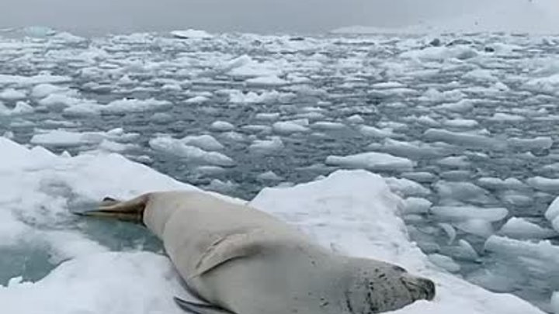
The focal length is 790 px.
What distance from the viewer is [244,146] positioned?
19.0 ft

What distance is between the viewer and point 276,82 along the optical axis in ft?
34.0

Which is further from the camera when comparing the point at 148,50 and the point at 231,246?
the point at 148,50

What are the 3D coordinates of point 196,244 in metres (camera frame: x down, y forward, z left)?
(0.31, 2.76, 0.29)

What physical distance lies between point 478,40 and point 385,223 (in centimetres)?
1799

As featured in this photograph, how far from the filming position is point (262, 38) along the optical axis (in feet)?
72.6

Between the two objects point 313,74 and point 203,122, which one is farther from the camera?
point 313,74

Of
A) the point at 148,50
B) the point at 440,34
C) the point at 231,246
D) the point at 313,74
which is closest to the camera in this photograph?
the point at 231,246

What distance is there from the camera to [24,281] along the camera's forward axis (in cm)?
278

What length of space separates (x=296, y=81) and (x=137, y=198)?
7.17 m

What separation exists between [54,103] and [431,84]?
478 cm

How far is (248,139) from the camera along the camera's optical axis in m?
6.04

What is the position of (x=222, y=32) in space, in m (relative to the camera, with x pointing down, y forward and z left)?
(-4.45, 28.41, 2.04)

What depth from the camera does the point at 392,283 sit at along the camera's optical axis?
2371mm

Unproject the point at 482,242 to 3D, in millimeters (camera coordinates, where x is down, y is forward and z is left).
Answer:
(387, 3594, -920)

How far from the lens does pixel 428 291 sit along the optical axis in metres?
2.42

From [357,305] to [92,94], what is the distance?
6.92 meters

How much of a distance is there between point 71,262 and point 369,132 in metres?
3.89

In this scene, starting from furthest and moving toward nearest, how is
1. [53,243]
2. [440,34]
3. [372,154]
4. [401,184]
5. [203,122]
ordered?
[440,34] → [203,122] → [372,154] → [401,184] → [53,243]

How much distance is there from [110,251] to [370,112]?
4755 millimetres

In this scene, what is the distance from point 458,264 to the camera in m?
3.27

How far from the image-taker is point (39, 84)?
9.30 metres
